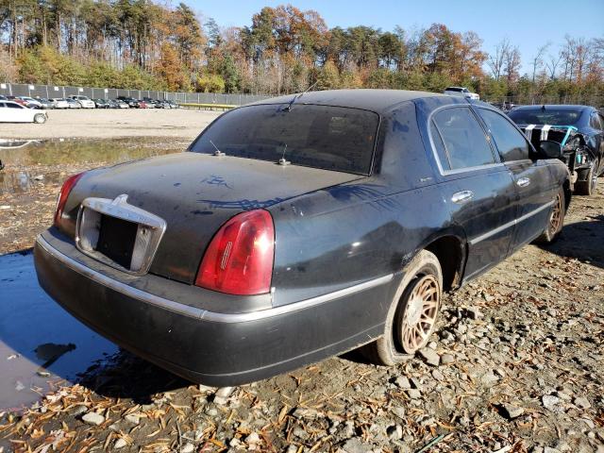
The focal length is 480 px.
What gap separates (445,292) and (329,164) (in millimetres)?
1403

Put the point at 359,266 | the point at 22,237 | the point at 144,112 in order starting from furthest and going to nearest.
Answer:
the point at 144,112, the point at 22,237, the point at 359,266

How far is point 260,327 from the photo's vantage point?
203 centimetres

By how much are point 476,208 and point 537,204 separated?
5.04 feet

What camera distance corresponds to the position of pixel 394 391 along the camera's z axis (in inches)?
107

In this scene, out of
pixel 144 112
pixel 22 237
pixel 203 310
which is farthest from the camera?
pixel 144 112

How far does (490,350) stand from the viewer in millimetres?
3205

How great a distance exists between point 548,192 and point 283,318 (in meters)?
3.72

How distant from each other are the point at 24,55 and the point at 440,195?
87388 millimetres

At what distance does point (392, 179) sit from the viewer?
2.70 meters

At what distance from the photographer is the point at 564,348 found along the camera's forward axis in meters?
3.24

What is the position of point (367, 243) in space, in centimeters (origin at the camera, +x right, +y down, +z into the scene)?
(33, 9, 239)

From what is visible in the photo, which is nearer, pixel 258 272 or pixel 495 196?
pixel 258 272

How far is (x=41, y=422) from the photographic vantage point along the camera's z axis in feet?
7.97

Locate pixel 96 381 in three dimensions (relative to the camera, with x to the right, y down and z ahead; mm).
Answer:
(-1202, 909, 2793)

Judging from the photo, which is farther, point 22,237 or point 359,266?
point 22,237

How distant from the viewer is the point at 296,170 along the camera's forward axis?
2779mm

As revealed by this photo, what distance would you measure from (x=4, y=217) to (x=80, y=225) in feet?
13.9

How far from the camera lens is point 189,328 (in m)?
2.02

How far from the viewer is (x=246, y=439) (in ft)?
7.62

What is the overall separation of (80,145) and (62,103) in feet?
152

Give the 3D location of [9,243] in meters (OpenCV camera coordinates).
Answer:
(-3.08, 0.18, 5.03)

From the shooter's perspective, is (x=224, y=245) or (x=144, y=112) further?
(x=144, y=112)
